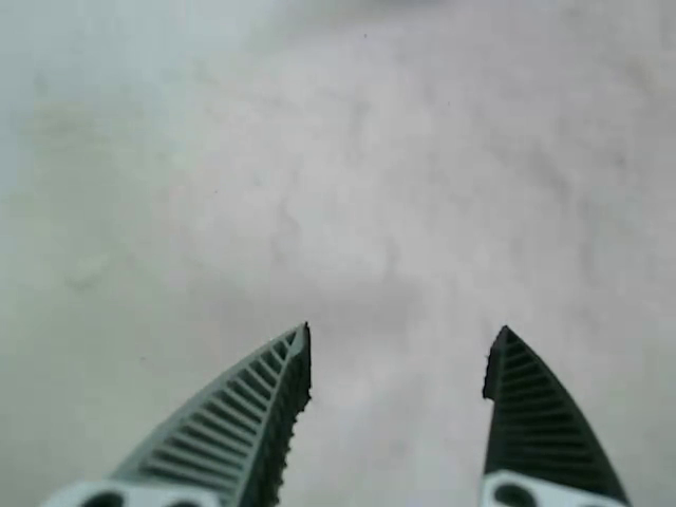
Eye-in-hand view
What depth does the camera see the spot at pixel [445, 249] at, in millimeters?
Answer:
Roughly 151 millimeters.
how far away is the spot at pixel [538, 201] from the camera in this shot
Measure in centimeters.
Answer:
The spot at pixel [538, 201] sits about 14.8 centimeters away.
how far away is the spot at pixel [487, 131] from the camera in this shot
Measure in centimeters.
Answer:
Approximately 15.1 centimeters.
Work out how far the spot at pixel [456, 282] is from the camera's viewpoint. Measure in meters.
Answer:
About 0.150 meters.
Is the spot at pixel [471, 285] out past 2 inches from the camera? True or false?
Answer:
True
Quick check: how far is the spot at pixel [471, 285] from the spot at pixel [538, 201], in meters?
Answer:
The distance is about 0.033 meters.
